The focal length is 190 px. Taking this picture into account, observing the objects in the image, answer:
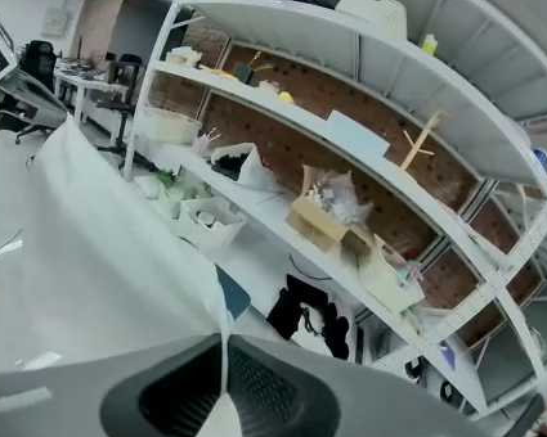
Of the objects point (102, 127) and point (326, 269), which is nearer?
point (326, 269)

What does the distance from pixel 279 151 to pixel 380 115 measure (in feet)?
2.28

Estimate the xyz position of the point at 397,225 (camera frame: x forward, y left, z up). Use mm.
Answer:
(1248, -826, -32)

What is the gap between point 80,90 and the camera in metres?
1.12

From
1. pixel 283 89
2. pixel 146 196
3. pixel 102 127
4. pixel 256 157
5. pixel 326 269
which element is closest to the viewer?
pixel 326 269

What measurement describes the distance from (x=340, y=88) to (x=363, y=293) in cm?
119.8

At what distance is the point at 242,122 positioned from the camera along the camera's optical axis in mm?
1428

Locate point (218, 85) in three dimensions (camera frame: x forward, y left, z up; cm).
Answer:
(76.3, 21.6, 59.9)

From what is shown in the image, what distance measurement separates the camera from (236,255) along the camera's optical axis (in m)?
1.17

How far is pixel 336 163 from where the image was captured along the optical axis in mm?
1291

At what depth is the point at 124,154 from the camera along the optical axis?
1591mm

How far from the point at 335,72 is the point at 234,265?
1338 mm

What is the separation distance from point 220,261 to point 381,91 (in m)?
1.36

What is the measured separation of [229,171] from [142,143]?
1.55 m

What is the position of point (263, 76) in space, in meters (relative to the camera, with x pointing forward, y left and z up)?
(1.282, 0.030, 1.035)

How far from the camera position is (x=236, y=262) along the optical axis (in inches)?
43.56

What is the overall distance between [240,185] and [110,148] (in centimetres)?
167.7

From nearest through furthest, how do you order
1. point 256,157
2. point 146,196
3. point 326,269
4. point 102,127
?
point 326,269, point 256,157, point 146,196, point 102,127

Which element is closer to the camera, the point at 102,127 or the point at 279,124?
the point at 279,124

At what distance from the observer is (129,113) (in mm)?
1251

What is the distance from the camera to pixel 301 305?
1.09 metres

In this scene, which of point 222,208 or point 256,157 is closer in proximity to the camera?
point 256,157

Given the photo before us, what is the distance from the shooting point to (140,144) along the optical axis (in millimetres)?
1745
